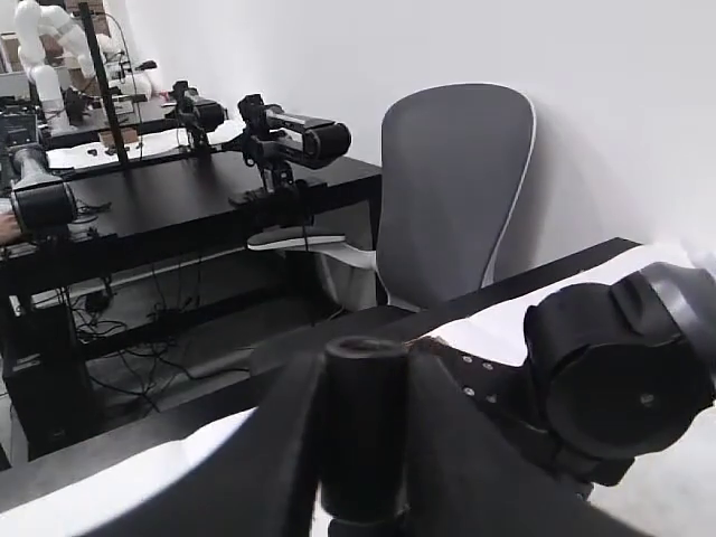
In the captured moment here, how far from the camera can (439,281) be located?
3.936ft

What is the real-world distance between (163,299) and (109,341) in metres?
0.478

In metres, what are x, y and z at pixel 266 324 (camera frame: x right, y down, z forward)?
(-0.391, 0.341, 2.345)

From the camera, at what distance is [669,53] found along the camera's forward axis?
31.99 inches

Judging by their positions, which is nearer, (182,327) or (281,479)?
(281,479)

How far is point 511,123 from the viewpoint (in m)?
1.032

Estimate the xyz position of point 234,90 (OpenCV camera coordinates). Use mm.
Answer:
(-593, -738, 2642)

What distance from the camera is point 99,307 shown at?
2749 mm

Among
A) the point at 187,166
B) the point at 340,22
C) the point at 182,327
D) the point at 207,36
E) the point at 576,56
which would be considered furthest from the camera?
the point at 207,36

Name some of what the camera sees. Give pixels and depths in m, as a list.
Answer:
- black sleeve (364, 449): 0.111 m
- grey office chair (453, 190): 1.149 m

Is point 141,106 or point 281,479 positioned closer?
point 281,479

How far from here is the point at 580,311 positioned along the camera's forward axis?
11.07 inches

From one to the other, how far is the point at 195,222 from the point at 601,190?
912 millimetres

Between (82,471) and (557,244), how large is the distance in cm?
89.2

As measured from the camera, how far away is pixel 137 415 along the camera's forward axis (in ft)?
6.192

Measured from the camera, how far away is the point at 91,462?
56.8cm

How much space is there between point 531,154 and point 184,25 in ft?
8.472

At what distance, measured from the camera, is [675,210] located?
86.7cm
